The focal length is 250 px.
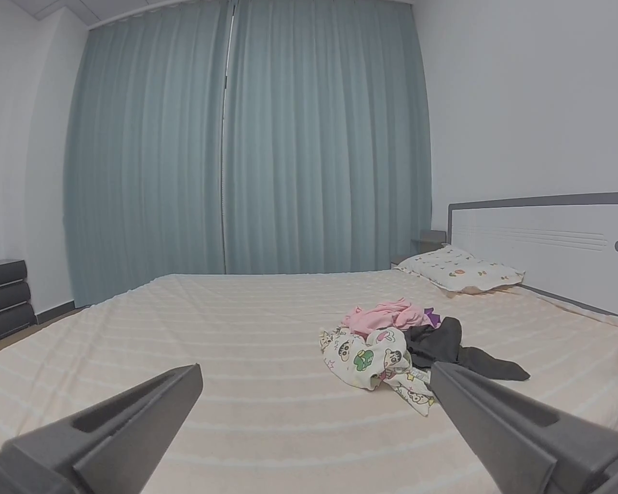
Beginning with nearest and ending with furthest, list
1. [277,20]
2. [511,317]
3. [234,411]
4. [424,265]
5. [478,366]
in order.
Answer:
1. [234,411]
2. [478,366]
3. [511,317]
4. [424,265]
5. [277,20]

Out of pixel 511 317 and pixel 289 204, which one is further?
pixel 289 204

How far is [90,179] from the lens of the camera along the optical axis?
176.0cm

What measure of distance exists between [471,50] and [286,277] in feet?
6.315

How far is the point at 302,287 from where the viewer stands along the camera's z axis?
1305 millimetres

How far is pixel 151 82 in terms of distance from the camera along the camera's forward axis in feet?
5.574

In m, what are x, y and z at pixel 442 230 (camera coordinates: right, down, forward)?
(1.024, -0.126, 1.781)

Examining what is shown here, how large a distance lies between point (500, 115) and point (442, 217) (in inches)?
34.63

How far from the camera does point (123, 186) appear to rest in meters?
1.791

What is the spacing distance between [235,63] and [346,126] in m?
1.071

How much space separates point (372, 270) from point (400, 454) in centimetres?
174.2

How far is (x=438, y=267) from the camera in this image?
49.71 inches

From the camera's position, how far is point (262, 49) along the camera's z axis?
1.738 meters

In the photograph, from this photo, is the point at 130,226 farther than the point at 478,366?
Yes

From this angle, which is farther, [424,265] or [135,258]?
[135,258]

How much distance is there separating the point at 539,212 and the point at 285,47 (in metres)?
2.149

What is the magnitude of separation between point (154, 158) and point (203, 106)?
0.577 m

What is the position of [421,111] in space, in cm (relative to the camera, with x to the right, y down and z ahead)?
(95.4, -115.9, 186.6)

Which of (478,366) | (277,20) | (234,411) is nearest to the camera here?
(234,411)

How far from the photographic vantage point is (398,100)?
6.087 feet

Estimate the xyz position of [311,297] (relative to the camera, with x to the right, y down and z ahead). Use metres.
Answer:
(0.011, 0.225, 1.114)

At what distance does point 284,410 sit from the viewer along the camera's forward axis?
413 mm

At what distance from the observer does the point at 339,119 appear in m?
1.846
